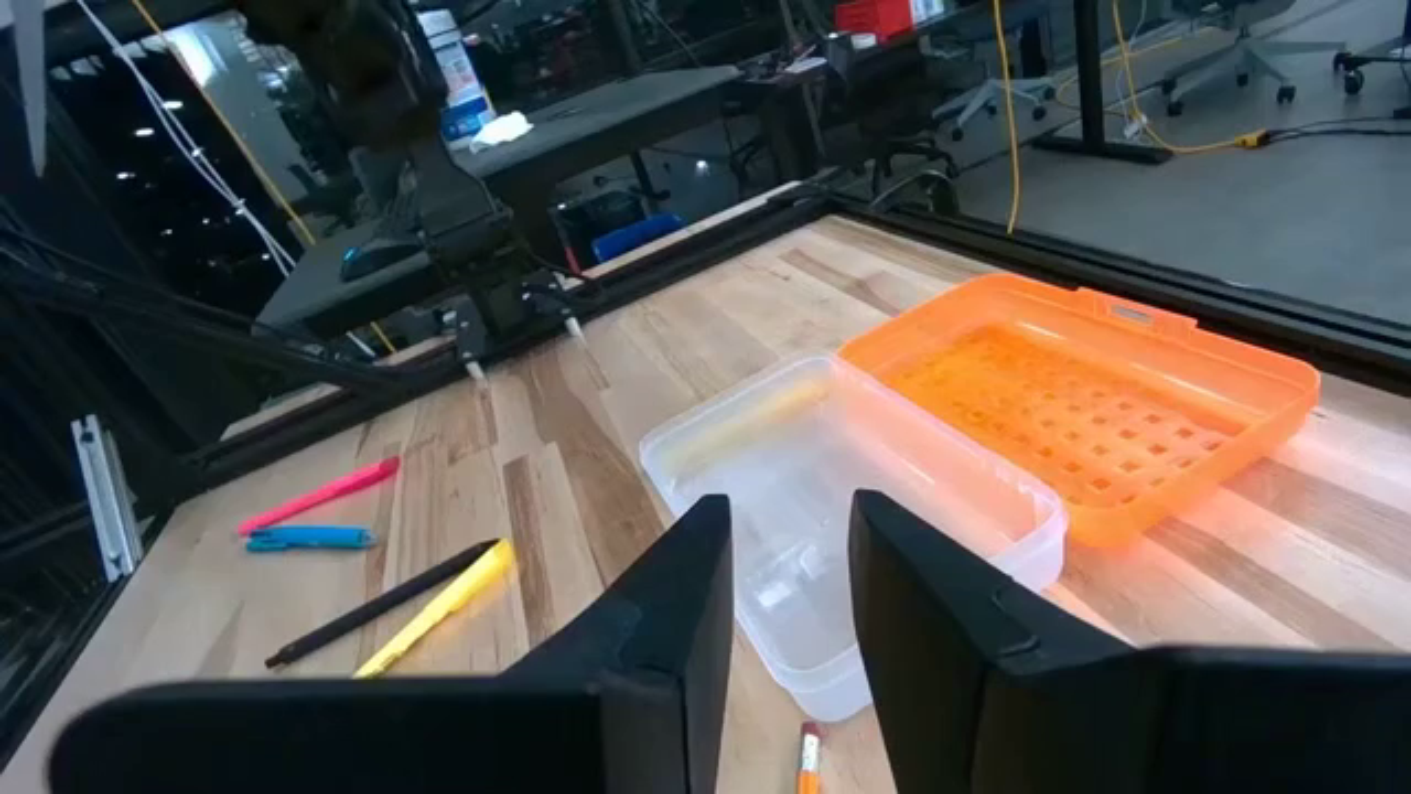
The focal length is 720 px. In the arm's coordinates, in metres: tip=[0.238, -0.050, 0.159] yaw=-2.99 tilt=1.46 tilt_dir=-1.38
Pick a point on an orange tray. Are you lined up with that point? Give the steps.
Orange tray: pixel (1129, 404)
Where the gripper would land if it went straight down: below the picture
Offset right in the picture ~ 0.154 m
Offset up in the picture ~ 0.232 m
Picture right, in the arm's axes = (cos(yaw), sin(yaw)) = (cos(-2.99), sin(-2.99)) = (-0.989, -0.151)
Picture up, in the arm's axes = (-sin(yaw), cos(yaw)) = (0.151, -0.989)
Move = offset right * picture right + offset up * picture up = 0.154 * (-0.989, -0.151) + 0.232 * (0.151, -0.989) = (-0.117, -0.253) m
Target = tip + move = (0.238, -0.050) + (-0.117, -0.253) = (0.121, -0.303) m
Distance to move = sqrt((-0.117)**2 + (-0.253)**2) = 0.279 m
Lined up (within 0.02 m)? 0.279 >= 0.02, so no
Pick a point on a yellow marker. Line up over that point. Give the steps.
Yellow marker: pixel (481, 572)
Where the gripper would land if it went straight down: below the picture
Offset right in the picture ~ -0.213 m
Offset up in the picture ~ 0.233 m
Picture right, in the arm's axes = (cos(yaw), sin(yaw)) = (cos(-2.99), sin(-2.99)) = (-0.989, -0.151)
Picture up, in the arm's axes = (-sin(yaw), cos(yaw)) = (0.151, -0.989)
Move = offset right * picture right + offset up * picture up = -0.213 * (-0.989, -0.151) + 0.233 * (0.151, -0.989) = (0.246, -0.198) m
Target = tip + move = (0.238, -0.050) + (0.246, -0.198) = (0.484, -0.248) m
Distance to move = sqrt(0.246**2 + (-0.198)**2) = 0.316 m
Lined up before the move (within 0.02 m)? 0.316 >= 0.02, so no
